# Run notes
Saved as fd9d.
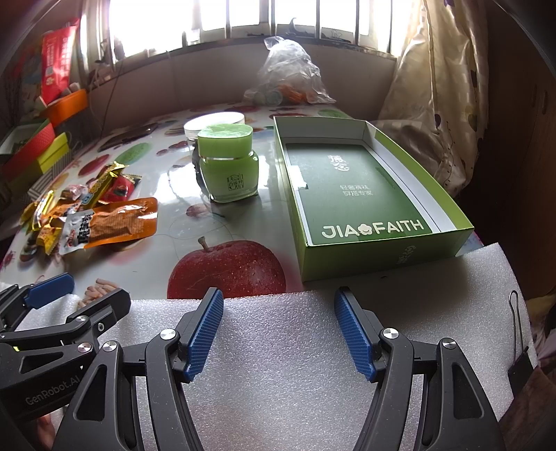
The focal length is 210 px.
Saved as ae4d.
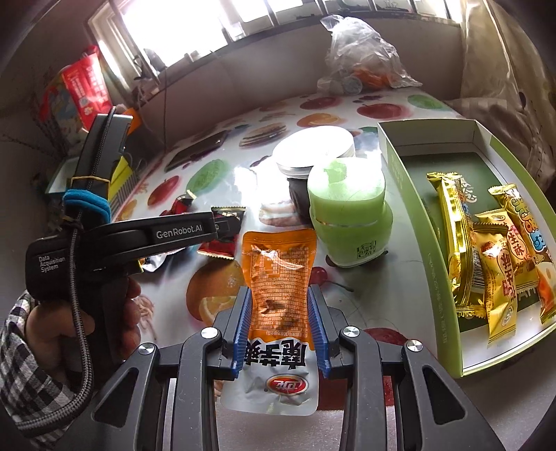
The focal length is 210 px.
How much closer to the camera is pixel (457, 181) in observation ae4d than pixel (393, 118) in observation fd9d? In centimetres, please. 44.3 centimeters
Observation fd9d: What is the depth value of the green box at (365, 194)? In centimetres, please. 20.0 centimeters
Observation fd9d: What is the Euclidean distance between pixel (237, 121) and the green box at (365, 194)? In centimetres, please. 15.0 centimeters
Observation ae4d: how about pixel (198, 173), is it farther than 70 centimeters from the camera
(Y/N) N
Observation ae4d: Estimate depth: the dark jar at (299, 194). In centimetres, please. 18.1 centimeters
